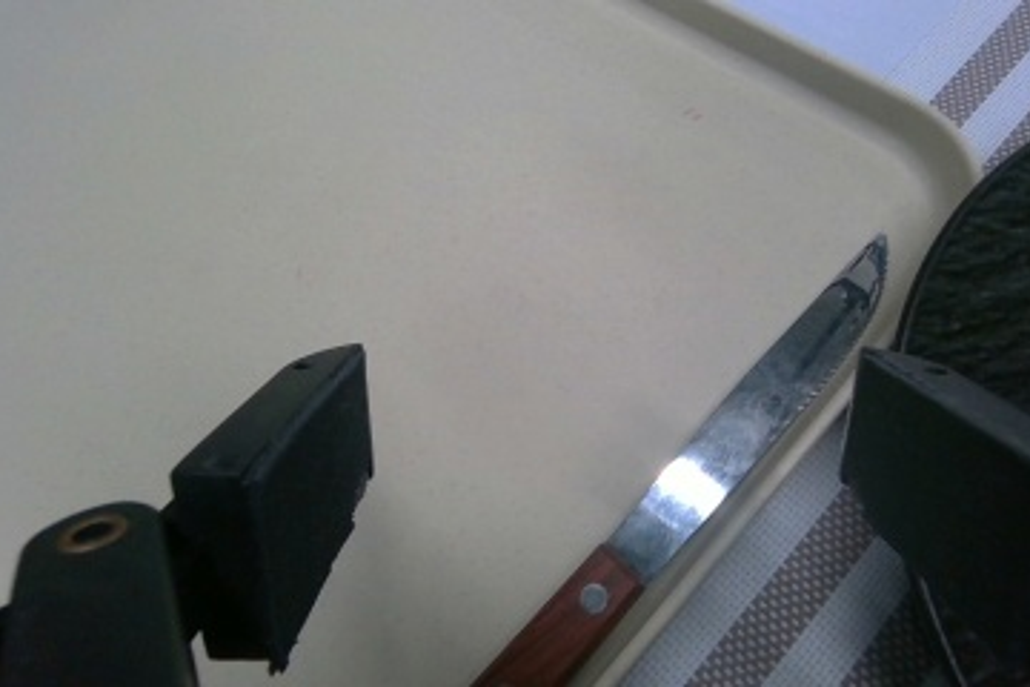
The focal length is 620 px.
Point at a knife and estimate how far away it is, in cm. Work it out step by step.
Pixel: (782, 382)
Edges: (676, 458), (723, 499)
Apparent size = √((723 - 676)² + (499 - 458)²) = 62 px
Physical size ≈ 1.4 cm
Depth = focal length · physical size / apparent size = 620 · 1.4 / 62 = 14.0 cm
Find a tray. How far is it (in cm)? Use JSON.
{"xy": [542, 193], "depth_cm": 18.5}
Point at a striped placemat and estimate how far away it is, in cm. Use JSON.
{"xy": [799, 616], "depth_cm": 13.5}
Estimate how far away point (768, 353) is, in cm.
15.6
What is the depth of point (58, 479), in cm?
17.1
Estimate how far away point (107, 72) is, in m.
0.234
